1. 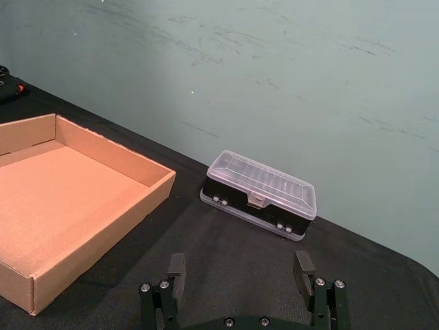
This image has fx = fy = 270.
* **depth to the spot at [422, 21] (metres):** 0.514
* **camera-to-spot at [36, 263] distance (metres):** 0.224
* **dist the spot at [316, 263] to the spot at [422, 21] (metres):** 0.510
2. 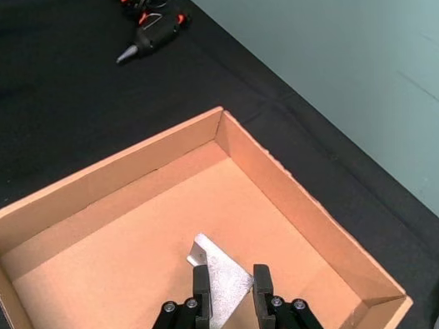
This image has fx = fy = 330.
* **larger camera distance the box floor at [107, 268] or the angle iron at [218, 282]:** box floor
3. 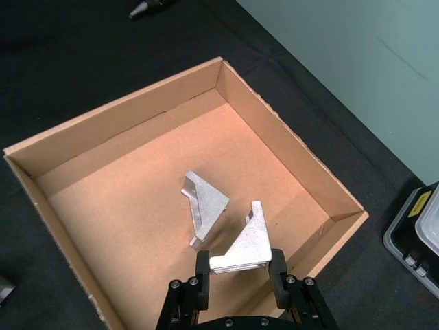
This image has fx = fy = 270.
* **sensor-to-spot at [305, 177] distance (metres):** 0.260
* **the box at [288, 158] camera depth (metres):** 0.265
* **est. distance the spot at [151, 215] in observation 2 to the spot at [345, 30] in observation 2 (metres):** 0.520
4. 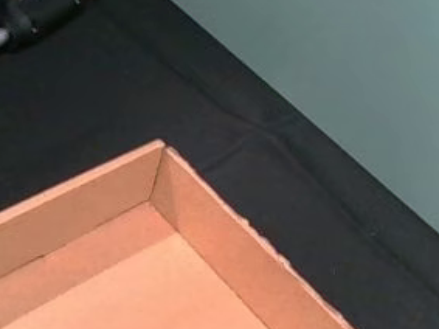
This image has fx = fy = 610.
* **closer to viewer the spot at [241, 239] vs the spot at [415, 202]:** spot at [241, 239]
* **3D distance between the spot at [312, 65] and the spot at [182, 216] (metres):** 0.478
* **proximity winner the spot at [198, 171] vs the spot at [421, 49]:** spot at [198, 171]
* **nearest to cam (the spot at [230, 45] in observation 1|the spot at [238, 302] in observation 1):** spot at [238, 302] in observation 1
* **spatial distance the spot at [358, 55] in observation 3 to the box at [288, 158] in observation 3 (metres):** 0.433
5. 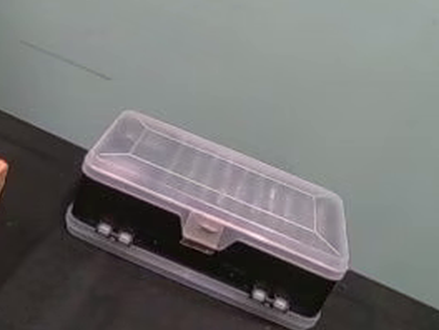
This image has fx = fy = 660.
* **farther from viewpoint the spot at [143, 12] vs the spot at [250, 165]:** spot at [143, 12]
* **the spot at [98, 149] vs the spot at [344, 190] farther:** spot at [344, 190]
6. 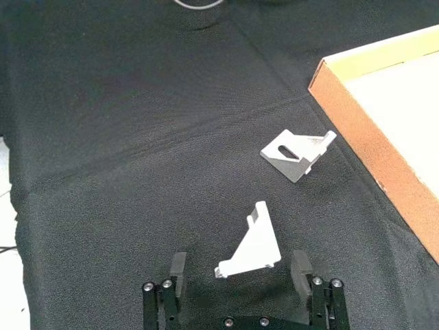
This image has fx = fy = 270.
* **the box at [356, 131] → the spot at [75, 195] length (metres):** 0.241
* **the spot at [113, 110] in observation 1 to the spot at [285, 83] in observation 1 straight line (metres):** 0.527
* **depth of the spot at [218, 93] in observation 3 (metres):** 0.298
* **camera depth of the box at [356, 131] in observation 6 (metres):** 0.236
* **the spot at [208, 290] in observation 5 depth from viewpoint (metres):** 0.376
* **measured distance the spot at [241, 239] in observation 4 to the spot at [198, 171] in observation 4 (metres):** 0.077
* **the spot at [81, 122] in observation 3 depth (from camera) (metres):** 0.206
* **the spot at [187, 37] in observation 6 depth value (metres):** 0.302
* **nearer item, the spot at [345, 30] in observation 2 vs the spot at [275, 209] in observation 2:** spot at [275, 209] in observation 2
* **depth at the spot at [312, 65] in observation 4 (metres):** 0.740
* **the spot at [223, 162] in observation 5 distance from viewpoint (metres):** 0.413
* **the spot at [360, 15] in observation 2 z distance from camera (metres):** 0.560
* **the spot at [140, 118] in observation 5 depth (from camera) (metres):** 0.422
